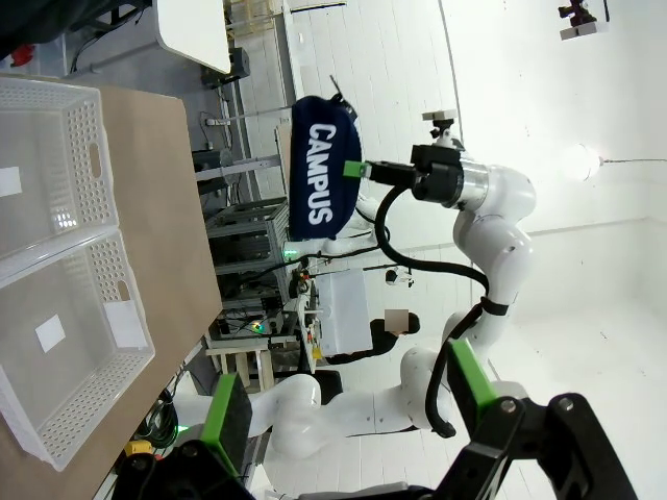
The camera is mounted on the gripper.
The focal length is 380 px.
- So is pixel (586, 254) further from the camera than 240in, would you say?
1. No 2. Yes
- 1. No
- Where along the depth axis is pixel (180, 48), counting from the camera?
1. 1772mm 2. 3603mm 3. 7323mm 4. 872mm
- 4. 872mm
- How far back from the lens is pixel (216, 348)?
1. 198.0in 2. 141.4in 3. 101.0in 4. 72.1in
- 3. 101.0in
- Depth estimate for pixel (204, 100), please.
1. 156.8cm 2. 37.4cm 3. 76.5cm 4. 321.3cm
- 4. 321.3cm
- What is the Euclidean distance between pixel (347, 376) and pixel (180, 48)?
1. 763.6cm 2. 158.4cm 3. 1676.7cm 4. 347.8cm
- 4. 347.8cm
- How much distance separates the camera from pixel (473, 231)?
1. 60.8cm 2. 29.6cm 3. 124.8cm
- 1. 60.8cm
